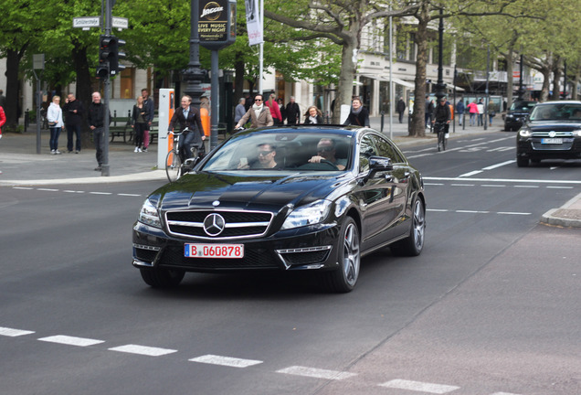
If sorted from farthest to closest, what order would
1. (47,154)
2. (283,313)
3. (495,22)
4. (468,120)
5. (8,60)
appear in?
(468,120)
(495,22)
(8,60)
(47,154)
(283,313)

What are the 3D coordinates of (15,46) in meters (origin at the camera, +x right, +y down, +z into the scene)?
(-9.56, -5.25, 35.88)

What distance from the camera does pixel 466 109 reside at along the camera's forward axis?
75.8 m

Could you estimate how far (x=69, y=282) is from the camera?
9383 millimetres

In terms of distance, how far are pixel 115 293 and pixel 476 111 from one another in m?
58.0

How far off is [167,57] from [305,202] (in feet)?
96.1

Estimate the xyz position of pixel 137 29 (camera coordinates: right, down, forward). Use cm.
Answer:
(-482, -528, 3256)

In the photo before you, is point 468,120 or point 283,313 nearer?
point 283,313

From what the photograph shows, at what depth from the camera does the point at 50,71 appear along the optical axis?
44969 mm

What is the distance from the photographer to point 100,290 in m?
9.00

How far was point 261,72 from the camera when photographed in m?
31.0

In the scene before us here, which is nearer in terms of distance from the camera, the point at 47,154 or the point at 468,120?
the point at 47,154

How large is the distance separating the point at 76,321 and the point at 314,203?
2.14 meters

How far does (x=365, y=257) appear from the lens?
36.4ft

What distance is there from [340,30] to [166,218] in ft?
96.1

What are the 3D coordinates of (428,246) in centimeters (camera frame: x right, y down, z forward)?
(161, 57, 1203)

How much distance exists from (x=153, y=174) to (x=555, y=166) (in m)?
10.5

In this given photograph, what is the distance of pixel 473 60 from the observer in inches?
3113

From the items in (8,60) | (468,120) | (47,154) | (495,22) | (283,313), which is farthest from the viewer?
(468,120)

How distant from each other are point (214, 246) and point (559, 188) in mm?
13347

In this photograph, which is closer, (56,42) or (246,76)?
(56,42)

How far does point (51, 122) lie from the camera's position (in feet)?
97.2

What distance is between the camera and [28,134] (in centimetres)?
4178
